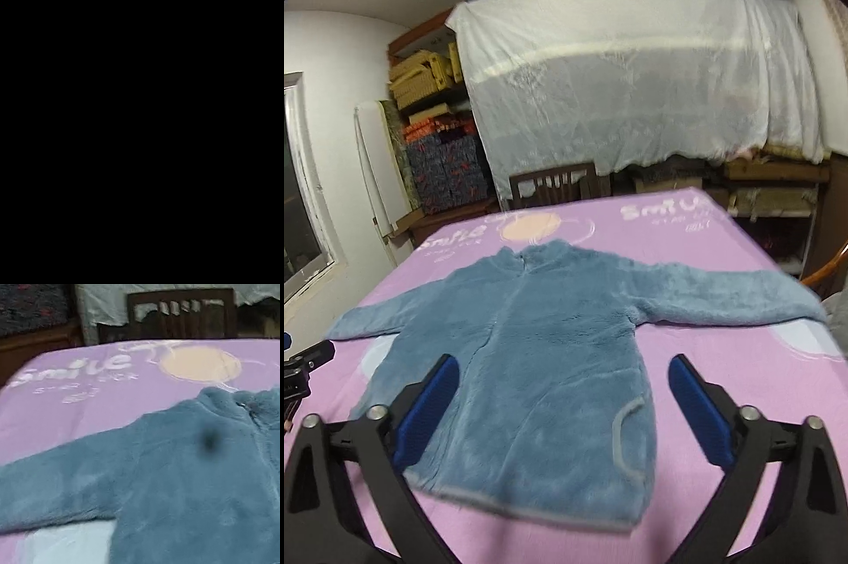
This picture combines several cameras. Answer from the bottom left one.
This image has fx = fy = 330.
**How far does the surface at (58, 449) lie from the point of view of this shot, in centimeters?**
39.1 centimeters.

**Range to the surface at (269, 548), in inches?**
9.5 inches.

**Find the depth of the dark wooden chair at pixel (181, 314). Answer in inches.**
43.9 inches.

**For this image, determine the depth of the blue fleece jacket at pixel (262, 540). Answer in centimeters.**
25.0 centimeters.

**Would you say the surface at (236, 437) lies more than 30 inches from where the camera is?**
No.

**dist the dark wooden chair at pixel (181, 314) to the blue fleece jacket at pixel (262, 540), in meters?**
0.992 meters.

